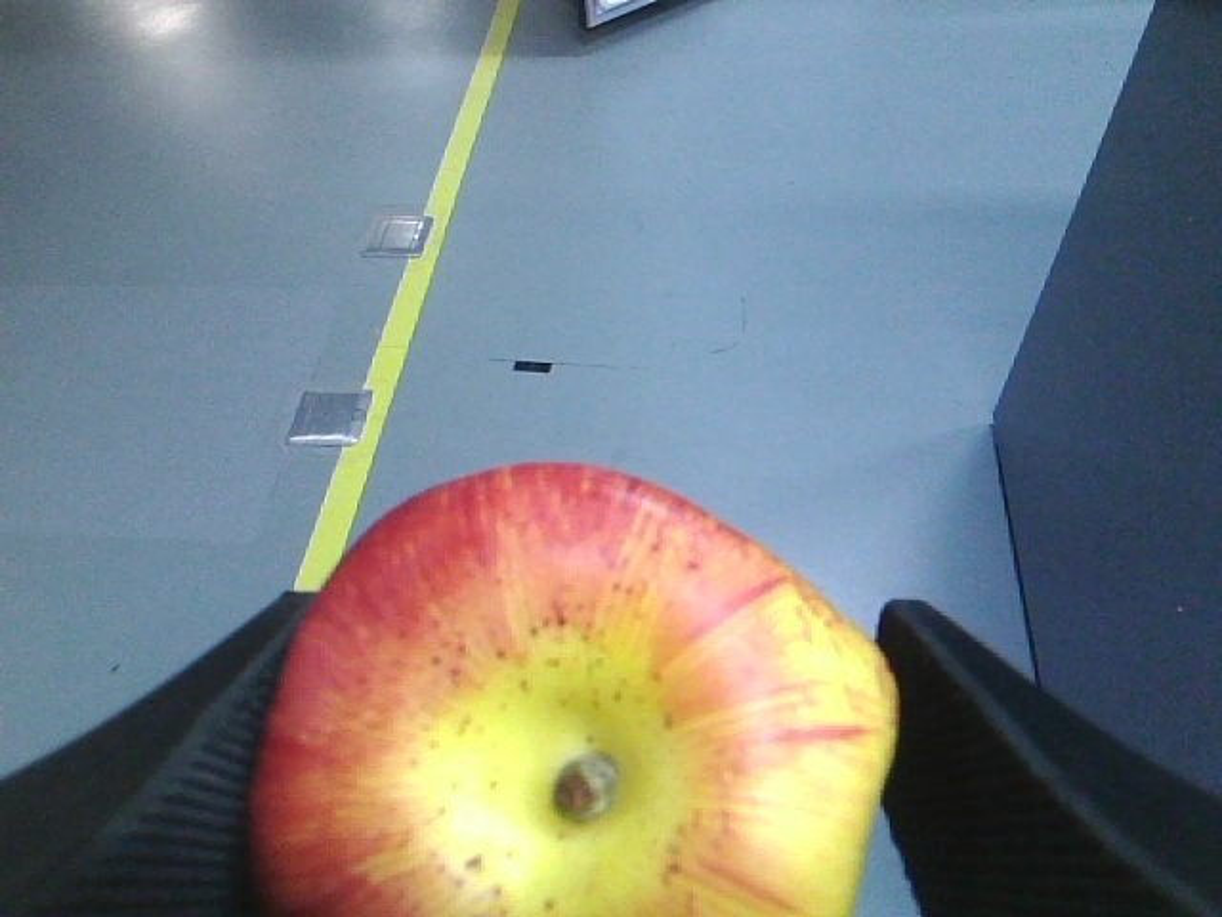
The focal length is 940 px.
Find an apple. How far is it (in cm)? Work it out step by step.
Location: (562, 698)
Opposite edges: (277, 690), (894, 690)
Span in the image = 894 - 277 = 617 px
Real span ≈ 7.1 cm
Depth = focal length × real span / span in the image = 940 × 7.1 / 617 = 10.8 cm
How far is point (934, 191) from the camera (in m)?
1.78
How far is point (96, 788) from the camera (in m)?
0.09
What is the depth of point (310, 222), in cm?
188.1
